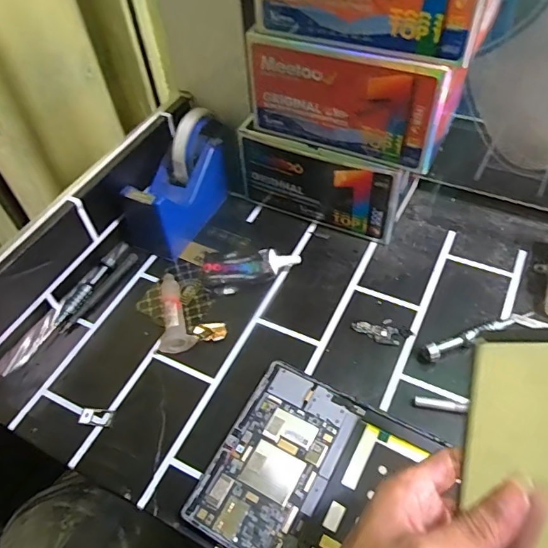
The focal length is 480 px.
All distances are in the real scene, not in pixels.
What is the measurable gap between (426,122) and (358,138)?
0.212 feet

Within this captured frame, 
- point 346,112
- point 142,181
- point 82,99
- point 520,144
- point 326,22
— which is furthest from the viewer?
point 82,99

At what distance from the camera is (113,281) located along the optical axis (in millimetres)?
494

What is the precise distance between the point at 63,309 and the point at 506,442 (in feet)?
1.306

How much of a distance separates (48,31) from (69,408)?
2.324ft

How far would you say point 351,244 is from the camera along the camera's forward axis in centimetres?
51.7

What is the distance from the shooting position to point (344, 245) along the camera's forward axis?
1.699ft

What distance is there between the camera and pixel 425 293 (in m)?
0.472

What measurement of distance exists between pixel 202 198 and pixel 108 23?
0.550 meters

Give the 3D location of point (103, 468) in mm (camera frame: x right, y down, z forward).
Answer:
(-140, 160, 381)

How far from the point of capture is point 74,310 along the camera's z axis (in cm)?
46.9

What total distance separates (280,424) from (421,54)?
0.308m

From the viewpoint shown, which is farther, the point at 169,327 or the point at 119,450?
the point at 169,327

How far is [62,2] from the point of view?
83.5 centimetres

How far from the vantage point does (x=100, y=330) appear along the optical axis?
0.466 m

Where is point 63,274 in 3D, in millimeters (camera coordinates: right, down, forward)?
(-210, 0, 469)

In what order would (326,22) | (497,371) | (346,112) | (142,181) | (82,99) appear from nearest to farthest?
(497,371) < (326,22) < (346,112) < (142,181) < (82,99)

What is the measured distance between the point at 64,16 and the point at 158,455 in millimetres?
805

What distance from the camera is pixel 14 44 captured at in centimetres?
77.2

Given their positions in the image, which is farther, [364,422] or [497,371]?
[364,422]

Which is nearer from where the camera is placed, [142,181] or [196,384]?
[196,384]

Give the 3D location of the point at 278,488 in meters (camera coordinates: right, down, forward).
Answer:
(0.003, 0.164, 0.358)

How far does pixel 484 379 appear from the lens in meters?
0.275
